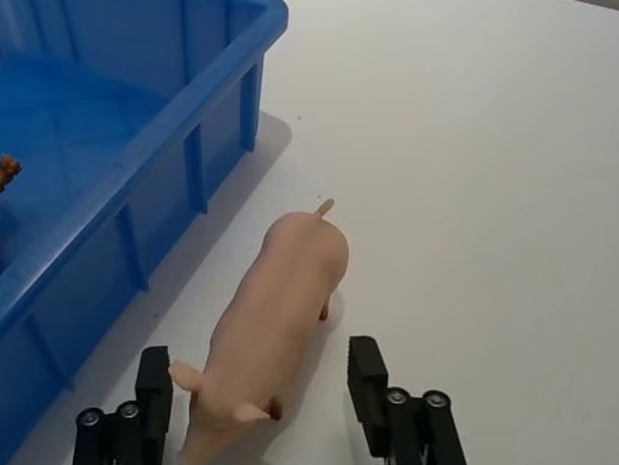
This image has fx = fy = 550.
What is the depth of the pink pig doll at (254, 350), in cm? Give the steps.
True span ~ 8.2 cm
Opposite edges: (181, 452), (341, 231)
Apparent span = sqrt((341 - 181)**2 + (452 - 231)**2) = 273 px
Depth = focal length * true span / apparent span = 550 * 8.2 / 273 = 16.5 cm
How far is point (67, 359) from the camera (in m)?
0.183
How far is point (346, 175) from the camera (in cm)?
26.3
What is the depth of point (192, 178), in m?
0.221
